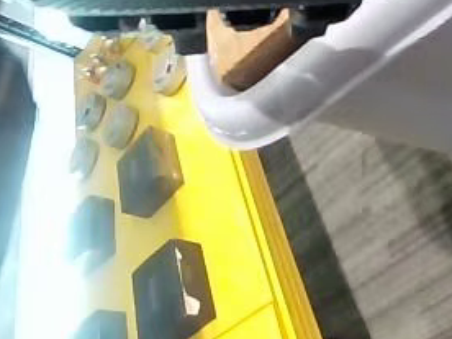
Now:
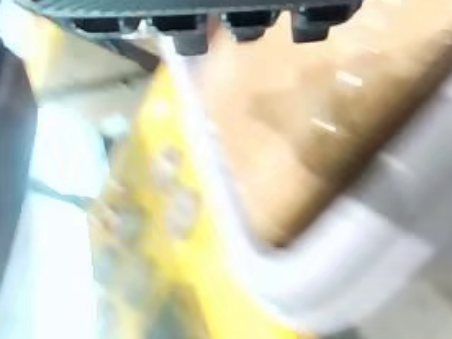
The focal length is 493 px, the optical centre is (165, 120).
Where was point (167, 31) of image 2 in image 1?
on the gripper
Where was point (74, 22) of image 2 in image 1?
on the gripper
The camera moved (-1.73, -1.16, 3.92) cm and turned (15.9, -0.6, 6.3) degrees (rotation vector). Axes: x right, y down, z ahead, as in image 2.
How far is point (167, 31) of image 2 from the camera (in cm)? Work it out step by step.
In image 1: it moves with the camera, so can't triangulate
Depth by eye ≈ 10.9 cm
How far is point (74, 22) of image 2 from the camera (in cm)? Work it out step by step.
In image 1: it moves with the camera, so can't triangulate
Depth by eye ≈ 9.6 cm
